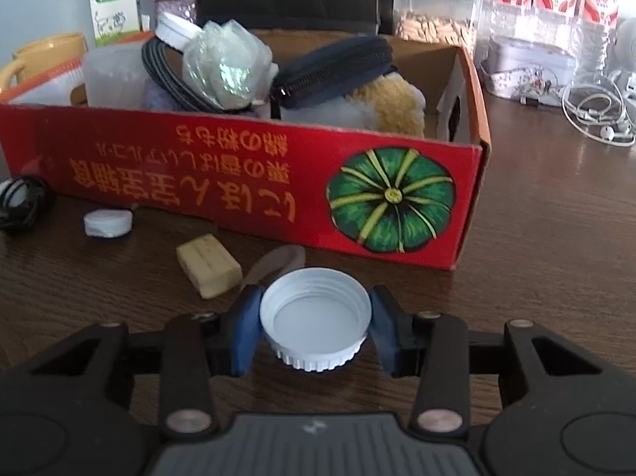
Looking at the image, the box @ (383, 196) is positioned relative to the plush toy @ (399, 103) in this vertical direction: down.
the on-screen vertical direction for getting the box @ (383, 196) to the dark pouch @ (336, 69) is up
